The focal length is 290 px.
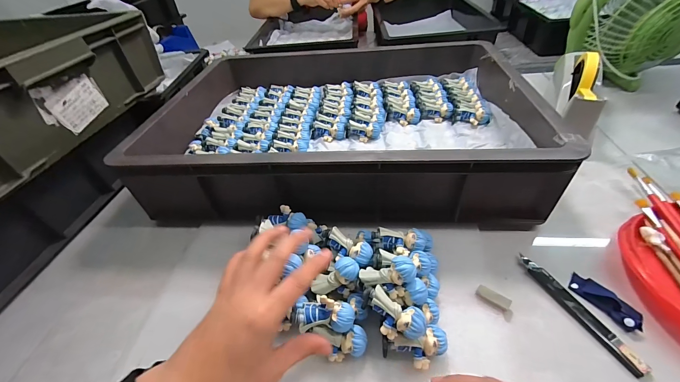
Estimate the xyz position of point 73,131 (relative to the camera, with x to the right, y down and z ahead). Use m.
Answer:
(-0.378, -0.085, 0.411)

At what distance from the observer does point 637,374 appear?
264 mm

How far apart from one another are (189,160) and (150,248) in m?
0.159

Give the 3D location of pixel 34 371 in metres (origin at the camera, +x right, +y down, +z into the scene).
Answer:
(-0.339, 0.201, 0.321)

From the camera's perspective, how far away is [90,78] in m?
0.432

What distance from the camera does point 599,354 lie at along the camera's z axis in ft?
0.919

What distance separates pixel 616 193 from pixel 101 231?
79.7cm

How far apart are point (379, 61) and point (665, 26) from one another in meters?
0.519

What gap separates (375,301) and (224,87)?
58.5 centimetres

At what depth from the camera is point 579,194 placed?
0.431m

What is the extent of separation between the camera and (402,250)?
33.0 centimetres

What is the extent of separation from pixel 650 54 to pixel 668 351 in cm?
58.2

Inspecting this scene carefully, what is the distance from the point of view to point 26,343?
0.344m

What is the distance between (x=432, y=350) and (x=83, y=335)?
400mm

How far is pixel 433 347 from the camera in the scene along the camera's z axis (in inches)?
10.80

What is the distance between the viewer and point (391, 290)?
0.970ft

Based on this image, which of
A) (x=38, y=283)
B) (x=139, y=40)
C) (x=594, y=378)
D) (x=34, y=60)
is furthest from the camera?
(x=139, y=40)

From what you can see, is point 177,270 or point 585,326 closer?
point 585,326

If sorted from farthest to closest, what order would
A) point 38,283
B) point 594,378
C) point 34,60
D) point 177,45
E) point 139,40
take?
point 177,45 → point 139,40 → point 38,283 → point 34,60 → point 594,378

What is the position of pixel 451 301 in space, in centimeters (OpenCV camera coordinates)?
(12.7, 12.6, 33.0)

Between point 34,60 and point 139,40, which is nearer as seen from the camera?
point 34,60

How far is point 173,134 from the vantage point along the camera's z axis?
1.732 feet

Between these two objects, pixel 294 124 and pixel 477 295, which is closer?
pixel 477 295
